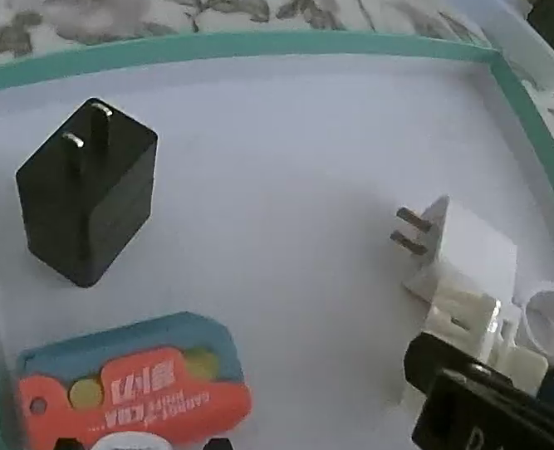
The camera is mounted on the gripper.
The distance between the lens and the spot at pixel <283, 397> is 18 centimeters.
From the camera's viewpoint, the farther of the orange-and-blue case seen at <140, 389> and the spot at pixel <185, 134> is the spot at pixel <185, 134>.
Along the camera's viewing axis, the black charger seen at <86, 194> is 13 centimeters out.
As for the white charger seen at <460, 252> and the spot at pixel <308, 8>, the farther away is the spot at pixel <308, 8>.
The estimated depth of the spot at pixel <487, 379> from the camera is 11 centimeters.
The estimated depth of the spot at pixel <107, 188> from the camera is 14 centimeters.
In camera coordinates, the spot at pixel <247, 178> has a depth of 21 centimeters.
